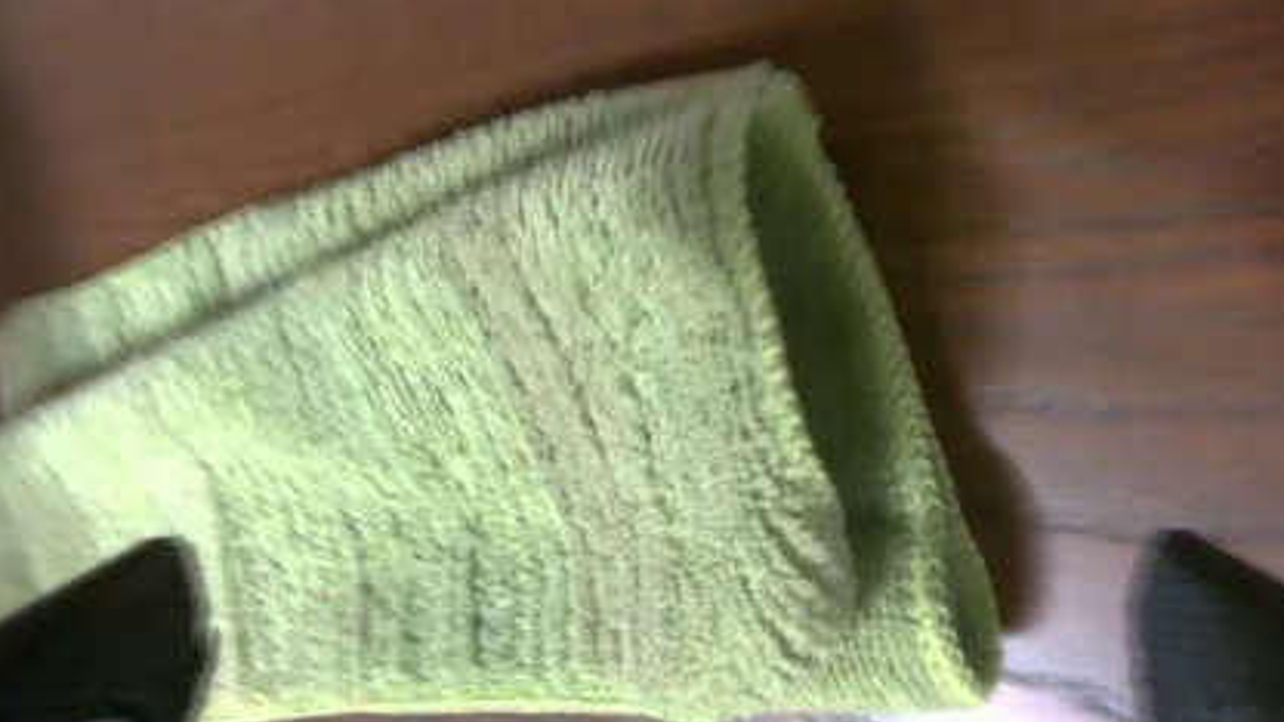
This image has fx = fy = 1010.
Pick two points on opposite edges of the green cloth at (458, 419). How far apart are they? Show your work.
True size ≈ 10.8 cm
Opposite edges: (439, 143), (478, 709)
Size in the image = sqrt((478 - 439)^2 + (709 - 143)^2) = 567 px
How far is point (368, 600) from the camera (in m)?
0.20
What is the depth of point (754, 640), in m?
0.15
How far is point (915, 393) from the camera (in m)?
0.14
